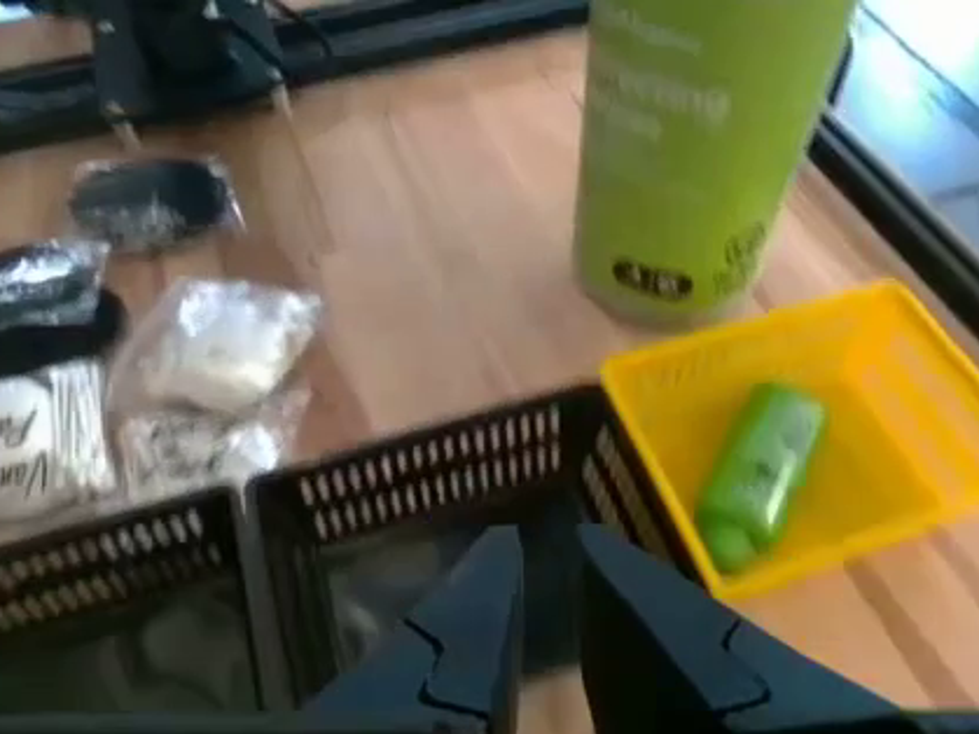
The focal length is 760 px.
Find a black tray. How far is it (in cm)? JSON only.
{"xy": [368, 517], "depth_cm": 33.5}
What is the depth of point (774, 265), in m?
0.44
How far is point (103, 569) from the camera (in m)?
0.31
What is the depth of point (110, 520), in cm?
29.2
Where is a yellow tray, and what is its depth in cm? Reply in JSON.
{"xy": [928, 452], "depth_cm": 34.4}
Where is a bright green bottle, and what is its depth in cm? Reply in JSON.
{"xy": [711, 68], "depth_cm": 28.3}
